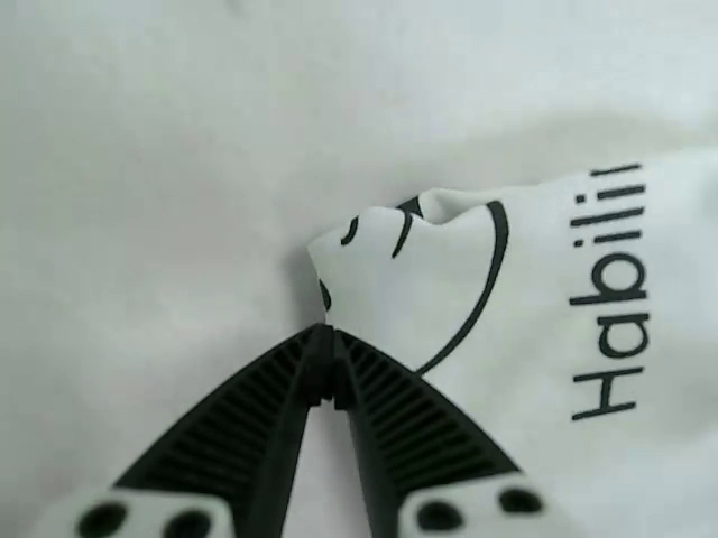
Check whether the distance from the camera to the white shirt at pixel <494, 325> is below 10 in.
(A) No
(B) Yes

(B)

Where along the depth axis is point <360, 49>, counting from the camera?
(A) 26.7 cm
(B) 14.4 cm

(B)

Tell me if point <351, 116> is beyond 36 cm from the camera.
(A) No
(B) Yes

(A)

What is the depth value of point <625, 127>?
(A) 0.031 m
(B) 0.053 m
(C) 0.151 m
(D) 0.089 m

(C)

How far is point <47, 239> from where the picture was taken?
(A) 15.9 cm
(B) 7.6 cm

(A)

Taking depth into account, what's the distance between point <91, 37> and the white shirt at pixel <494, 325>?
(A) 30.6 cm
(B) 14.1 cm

(B)

